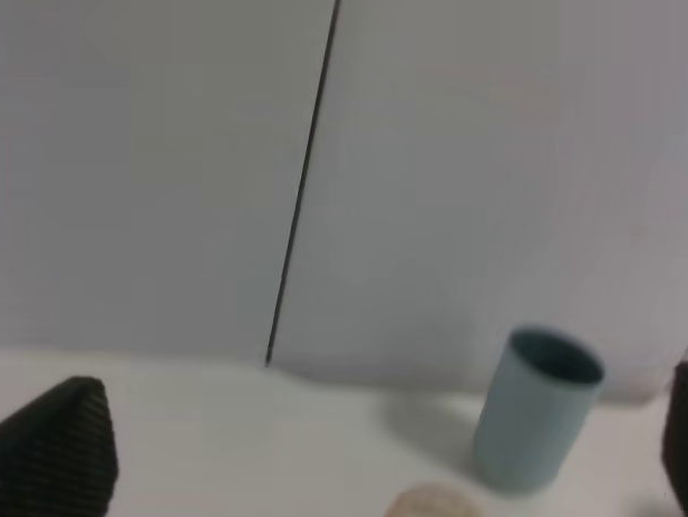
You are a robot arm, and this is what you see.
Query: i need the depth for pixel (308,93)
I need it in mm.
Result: Around 458 mm.
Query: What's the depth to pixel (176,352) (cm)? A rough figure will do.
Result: Around 52 cm.
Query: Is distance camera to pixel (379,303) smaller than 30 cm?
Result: Nope.
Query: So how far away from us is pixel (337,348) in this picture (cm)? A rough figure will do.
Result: Around 56 cm.
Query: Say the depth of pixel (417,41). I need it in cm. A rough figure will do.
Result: Around 46 cm.
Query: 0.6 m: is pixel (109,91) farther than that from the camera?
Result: Nope.
